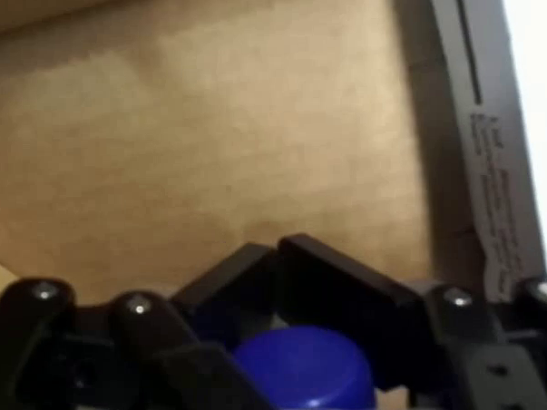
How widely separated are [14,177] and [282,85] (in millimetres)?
78

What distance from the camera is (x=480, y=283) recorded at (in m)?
0.184

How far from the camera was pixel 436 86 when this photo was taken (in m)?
0.171

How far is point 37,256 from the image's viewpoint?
7.23 inches

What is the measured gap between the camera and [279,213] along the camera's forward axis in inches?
7.10

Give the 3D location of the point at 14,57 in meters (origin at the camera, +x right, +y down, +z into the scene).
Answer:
(-0.069, -0.040, 0.169)

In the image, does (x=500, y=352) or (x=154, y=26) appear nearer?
(x=500, y=352)

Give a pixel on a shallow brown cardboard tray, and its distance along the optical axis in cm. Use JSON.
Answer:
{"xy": [135, 152], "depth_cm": 17.6}

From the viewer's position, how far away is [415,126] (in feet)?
0.570

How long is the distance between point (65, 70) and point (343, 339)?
102 millimetres

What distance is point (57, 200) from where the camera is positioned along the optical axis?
7.07 inches

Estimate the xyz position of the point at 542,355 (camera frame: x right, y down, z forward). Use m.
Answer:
(0.045, 0.025, 0.122)

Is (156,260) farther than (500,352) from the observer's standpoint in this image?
Yes

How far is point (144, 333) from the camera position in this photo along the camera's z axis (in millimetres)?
112

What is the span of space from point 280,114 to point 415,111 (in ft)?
0.107

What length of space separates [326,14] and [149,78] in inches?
1.84

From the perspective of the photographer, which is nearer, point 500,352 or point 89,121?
point 500,352

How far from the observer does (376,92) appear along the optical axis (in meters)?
0.172
